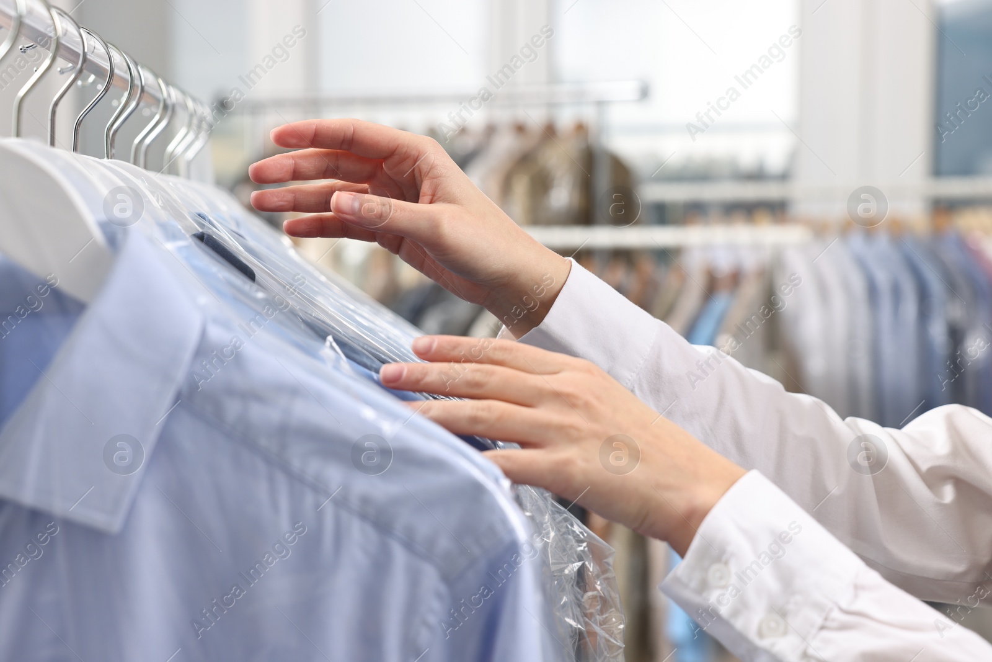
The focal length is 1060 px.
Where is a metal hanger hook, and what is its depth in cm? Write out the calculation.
Position in the image: (70, 79)
Edges: (53, 146), (75, 22)
Apparent span = √((75 - 53)² + (146 - 22)²) = 126 px
Physical span ≈ 6.0 cm
Depth = focal length × physical span / apparent span = 1060 × 6.0 / 126 = 50.5 cm
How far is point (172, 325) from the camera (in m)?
0.381
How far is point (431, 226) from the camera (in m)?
0.505
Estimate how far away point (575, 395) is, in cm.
42.5
